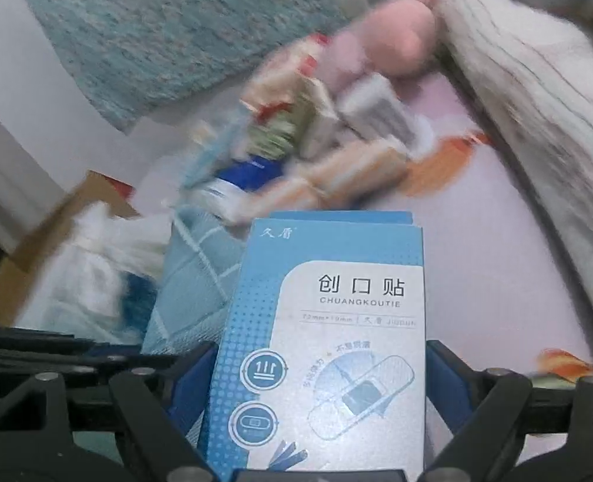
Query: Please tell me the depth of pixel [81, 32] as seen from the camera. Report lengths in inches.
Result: About 61.2in
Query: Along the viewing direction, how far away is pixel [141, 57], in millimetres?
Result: About 1643mm
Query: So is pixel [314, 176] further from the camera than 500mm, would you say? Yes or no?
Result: No
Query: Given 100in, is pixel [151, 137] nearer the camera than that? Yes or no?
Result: Yes
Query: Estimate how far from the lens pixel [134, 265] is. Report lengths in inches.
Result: About 12.5in
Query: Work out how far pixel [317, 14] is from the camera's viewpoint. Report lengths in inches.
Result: About 63.8in
